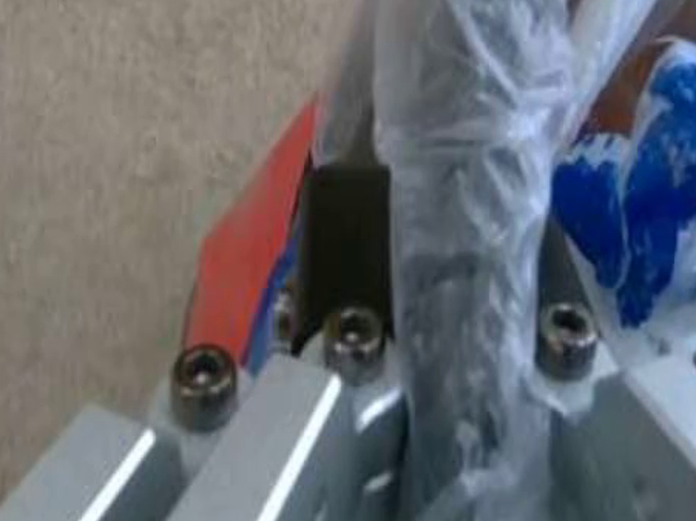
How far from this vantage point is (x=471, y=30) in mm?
106

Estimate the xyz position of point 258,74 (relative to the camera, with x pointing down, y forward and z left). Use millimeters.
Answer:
(-89, 474, 57)

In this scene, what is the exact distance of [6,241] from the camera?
39.9cm

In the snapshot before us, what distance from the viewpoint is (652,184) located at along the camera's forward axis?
0.441 feet

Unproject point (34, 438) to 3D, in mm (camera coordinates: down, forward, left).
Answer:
(66, 384, 156)

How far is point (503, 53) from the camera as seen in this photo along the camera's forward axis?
10.6 cm

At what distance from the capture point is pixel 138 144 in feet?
1.434

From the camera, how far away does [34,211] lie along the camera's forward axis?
408mm

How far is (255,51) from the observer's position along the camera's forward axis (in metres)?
0.478

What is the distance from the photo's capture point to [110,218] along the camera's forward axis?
42.1cm

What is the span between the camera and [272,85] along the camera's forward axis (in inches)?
18.73
